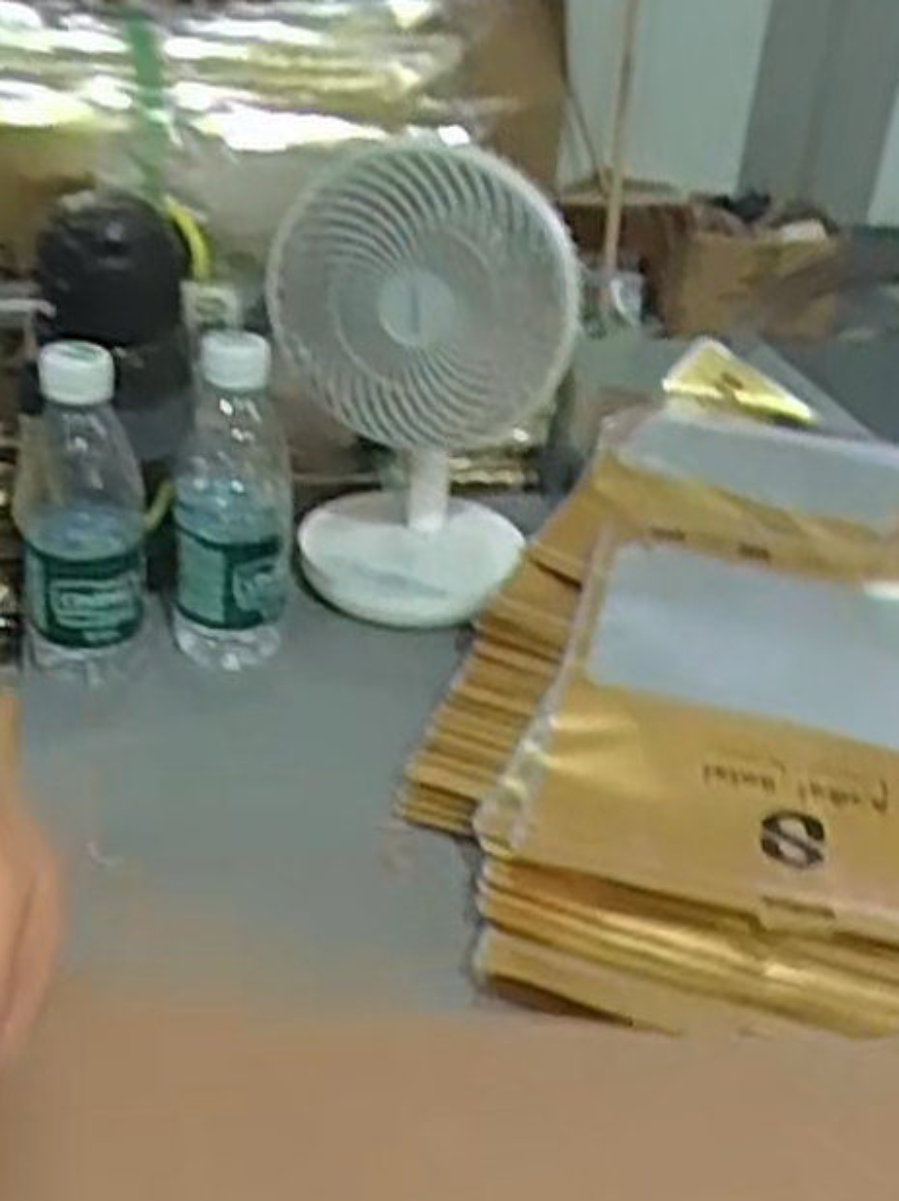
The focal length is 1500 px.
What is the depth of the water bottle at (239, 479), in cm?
78.3
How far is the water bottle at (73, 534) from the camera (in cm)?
75.5
